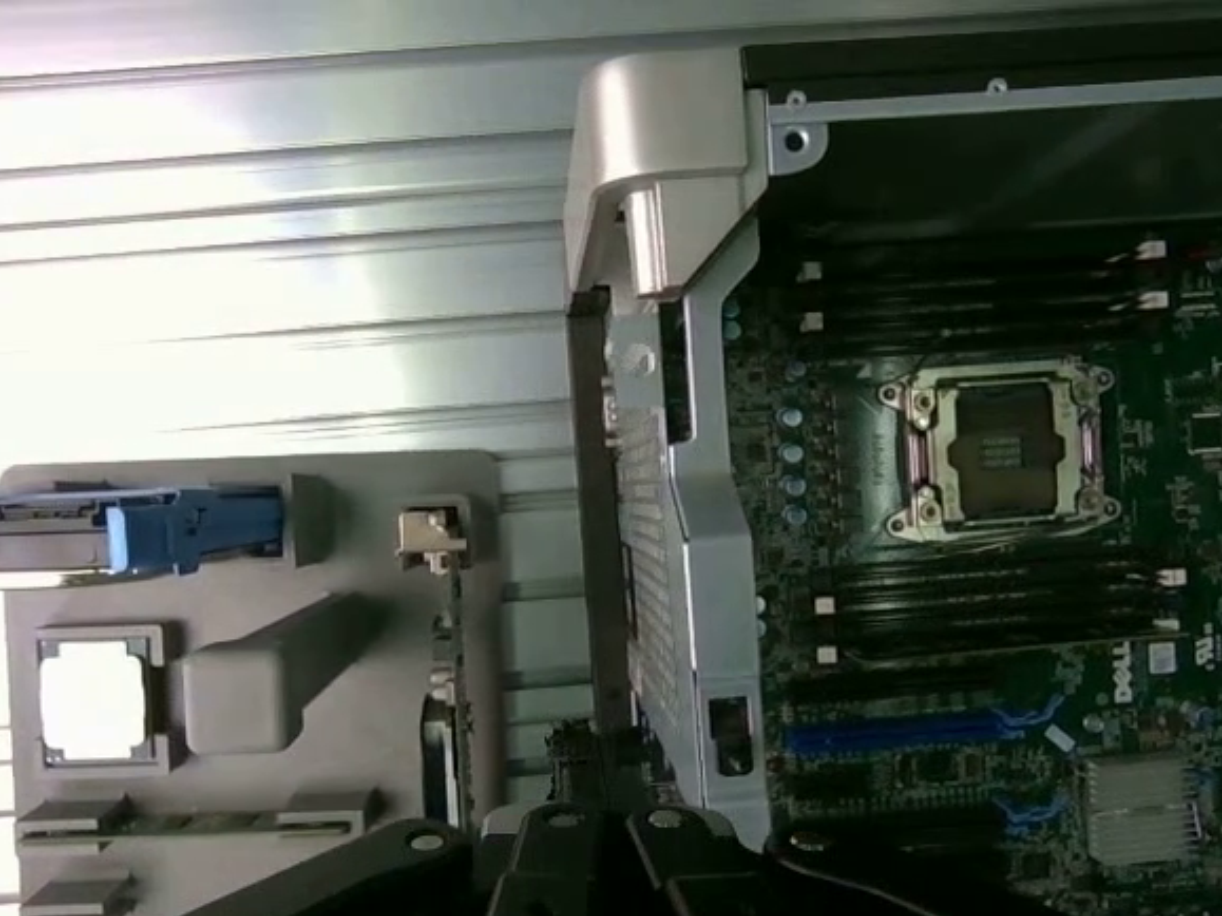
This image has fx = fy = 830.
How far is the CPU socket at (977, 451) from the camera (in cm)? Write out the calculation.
Physical span ~ 8.4 cm
Edges: (904, 456), (1099, 444)
Span in pixels = sqrt((1099 - 904)**2 + (456 - 444)**2) = 195 px
Depth = focal length * physical span / span in pixels = 830 * 8.4 / 195 = 35.8 cm
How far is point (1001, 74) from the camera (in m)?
0.20
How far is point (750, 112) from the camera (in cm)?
20.2
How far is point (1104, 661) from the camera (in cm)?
35.7
